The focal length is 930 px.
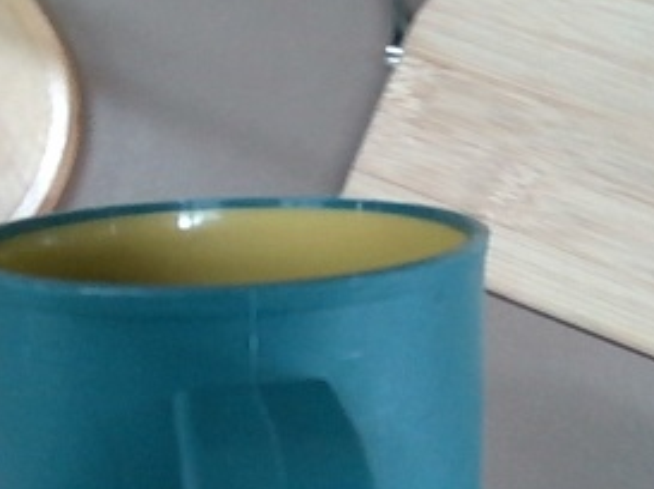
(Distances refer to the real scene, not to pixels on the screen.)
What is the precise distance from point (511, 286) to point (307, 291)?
0.220 meters

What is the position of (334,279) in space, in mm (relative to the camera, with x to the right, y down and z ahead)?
(1, 4, 104)

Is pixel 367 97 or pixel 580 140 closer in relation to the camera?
pixel 580 140

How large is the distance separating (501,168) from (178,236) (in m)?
0.180

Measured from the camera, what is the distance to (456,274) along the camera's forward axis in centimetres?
11.6

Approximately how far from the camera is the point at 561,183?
31.4cm

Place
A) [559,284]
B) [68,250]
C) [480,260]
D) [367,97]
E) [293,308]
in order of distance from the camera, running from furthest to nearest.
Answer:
[367,97], [559,284], [68,250], [480,260], [293,308]

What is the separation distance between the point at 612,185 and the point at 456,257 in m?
0.211

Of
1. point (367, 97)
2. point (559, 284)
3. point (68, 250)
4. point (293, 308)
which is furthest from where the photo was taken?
point (367, 97)

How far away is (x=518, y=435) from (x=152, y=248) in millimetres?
197

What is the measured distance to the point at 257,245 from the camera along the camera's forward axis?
0.161m

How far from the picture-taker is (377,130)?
0.325 m

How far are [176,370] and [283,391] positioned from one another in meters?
0.012

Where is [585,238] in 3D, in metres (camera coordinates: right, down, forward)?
(0.085, -0.002, 0.310)

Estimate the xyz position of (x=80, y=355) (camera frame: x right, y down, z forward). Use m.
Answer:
(-0.028, 0.012, 0.103)

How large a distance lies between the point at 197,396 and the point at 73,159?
27.1 centimetres

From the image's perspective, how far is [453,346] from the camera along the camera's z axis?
11.7 cm

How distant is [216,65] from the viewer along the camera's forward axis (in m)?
0.354

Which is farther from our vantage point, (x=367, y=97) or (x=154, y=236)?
(x=367, y=97)

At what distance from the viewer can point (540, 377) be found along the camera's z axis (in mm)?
321

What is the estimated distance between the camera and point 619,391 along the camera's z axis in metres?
0.316

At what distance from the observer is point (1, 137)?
35.3 centimetres

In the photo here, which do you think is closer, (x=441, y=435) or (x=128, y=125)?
(x=441, y=435)
